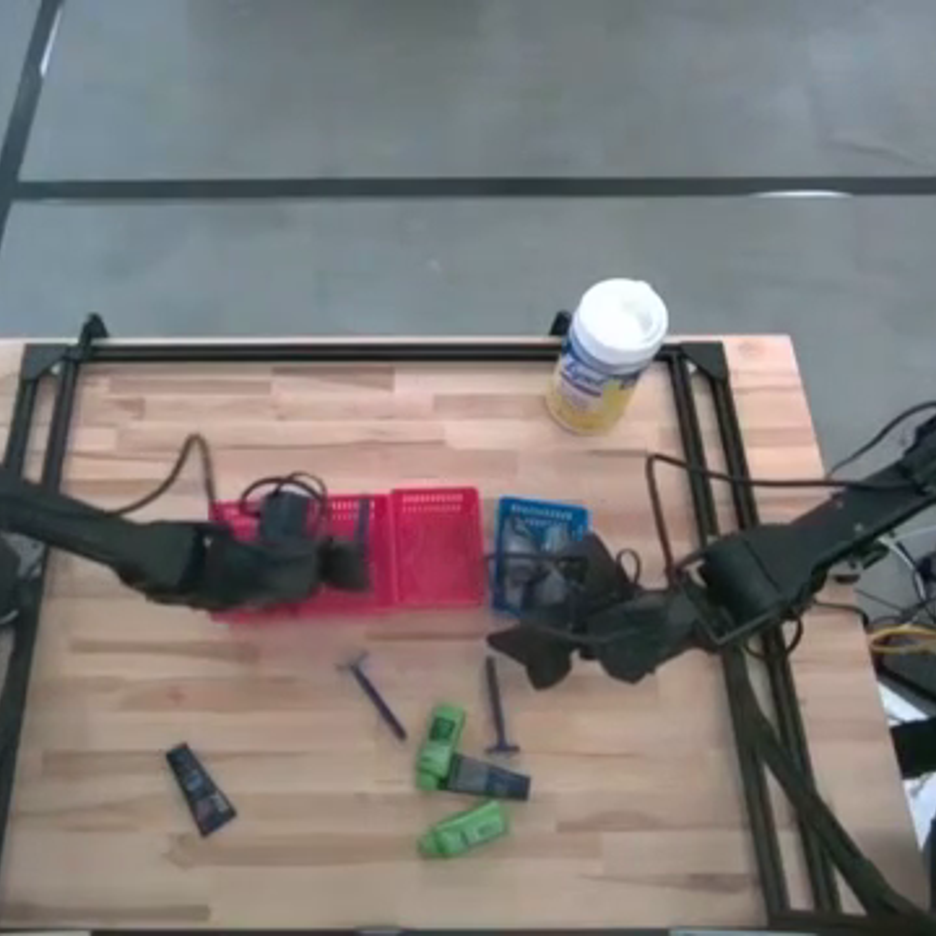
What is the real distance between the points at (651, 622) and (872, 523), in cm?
20.0
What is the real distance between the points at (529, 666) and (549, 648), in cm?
2.7
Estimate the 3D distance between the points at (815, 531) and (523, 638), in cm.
25.6
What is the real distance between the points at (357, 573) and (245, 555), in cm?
13.2
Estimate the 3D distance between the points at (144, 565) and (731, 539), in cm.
51.8
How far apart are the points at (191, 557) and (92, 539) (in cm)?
10.0
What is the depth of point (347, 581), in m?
0.846
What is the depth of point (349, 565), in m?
0.842
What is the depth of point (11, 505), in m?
0.692
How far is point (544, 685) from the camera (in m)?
0.739
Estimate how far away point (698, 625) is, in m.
0.683
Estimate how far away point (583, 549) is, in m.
0.775
